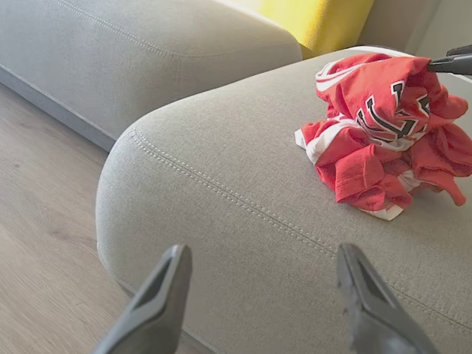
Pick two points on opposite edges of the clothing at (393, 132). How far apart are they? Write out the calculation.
True size ~ 16.1 cm
Opposite edges: (305, 152), (455, 119)
Size in pixels = sqrt((455 - 305)**2 + (152 - 119)**2) = 154 px
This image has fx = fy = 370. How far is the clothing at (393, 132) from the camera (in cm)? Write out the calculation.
Depth = focal length * true size / size in pixels = 370 * 16.1 / 154 = 38.7 cm
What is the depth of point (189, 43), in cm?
70.9
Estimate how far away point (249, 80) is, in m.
0.606
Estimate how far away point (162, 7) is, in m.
0.777
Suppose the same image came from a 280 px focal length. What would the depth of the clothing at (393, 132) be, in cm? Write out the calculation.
Depth = focal length * true size / size in pixels = 280 * 16.1 / 154 = 29.3 cm
